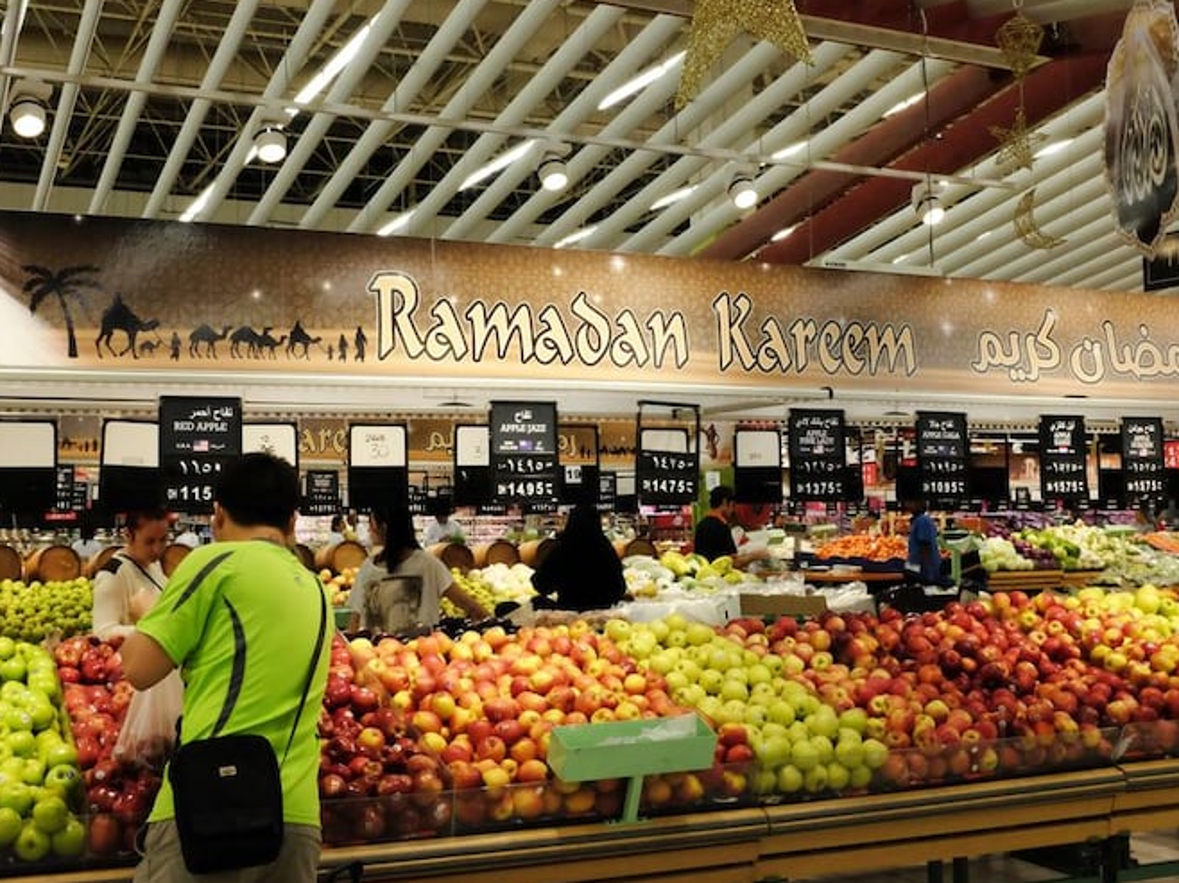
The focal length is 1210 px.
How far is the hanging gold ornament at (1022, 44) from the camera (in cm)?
611.3
